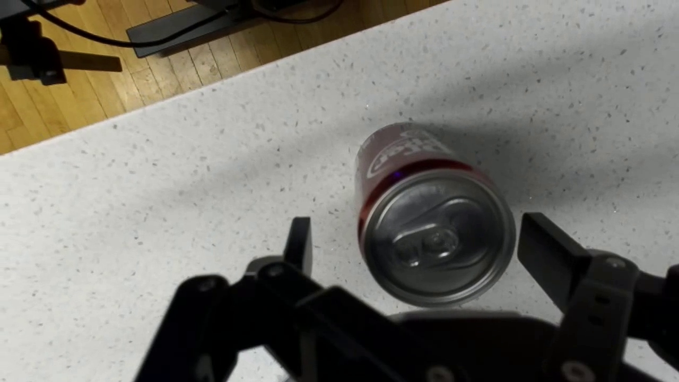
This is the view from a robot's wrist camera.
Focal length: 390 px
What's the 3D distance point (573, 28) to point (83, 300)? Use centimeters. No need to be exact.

roughly 35cm

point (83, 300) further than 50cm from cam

no

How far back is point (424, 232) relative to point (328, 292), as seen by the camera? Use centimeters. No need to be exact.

roughly 5cm

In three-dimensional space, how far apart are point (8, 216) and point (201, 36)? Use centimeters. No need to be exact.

roughly 78cm

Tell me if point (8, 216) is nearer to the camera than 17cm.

no

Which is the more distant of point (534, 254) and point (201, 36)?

point (201, 36)

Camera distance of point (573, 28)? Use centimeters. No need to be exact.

roughly 21cm

